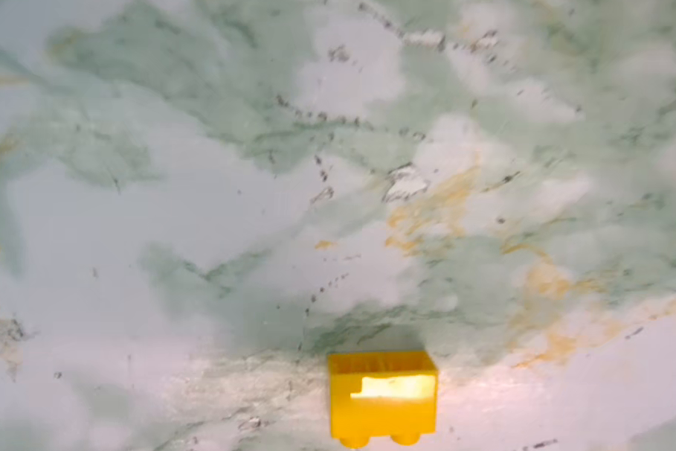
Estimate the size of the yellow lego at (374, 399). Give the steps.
True span ≈ 3.1 cm
Edge pixels: (330, 402), (436, 397)
Span in pixels = sqrt((436 - 330)^2 + (402 - 397)^2) = 106 px
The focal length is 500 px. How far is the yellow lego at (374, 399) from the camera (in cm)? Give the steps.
Distance = focal length * true span / span in pixels = 500 * 3.1 / 106 = 14.6 cm
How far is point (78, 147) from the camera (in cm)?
13.4
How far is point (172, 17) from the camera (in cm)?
12.8
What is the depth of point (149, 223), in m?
0.141
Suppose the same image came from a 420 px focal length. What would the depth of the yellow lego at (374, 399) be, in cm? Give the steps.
Distance = focal length * true span / span in pixels = 420 * 3.1 / 106 = 12.3 cm
